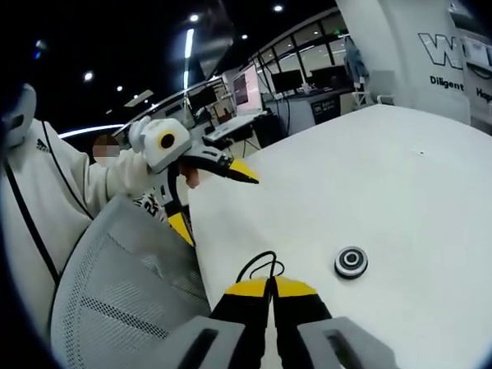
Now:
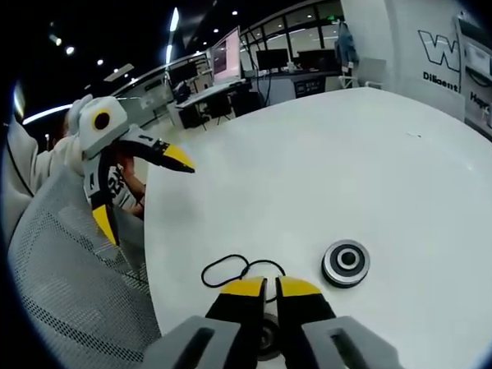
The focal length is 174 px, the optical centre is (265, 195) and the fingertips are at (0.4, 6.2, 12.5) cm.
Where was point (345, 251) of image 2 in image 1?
[349, 253]
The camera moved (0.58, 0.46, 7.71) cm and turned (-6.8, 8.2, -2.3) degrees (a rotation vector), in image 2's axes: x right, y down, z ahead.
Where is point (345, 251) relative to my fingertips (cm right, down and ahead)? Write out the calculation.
Match in image 1: (349, 253)
Lens distortion: too large to triangulate
Estimated depth ≈ 13.2 cm
Right of the camera ≈ 6.8 cm
Down from the camera ≈ 4.7 cm
Offset = (right, down, depth) − fingertips = (6.8, 4.7, 13.2) − (0.4, 6.2, 12.5) = (6.4, -1.5, 0.7) cm
Between the fingers? no
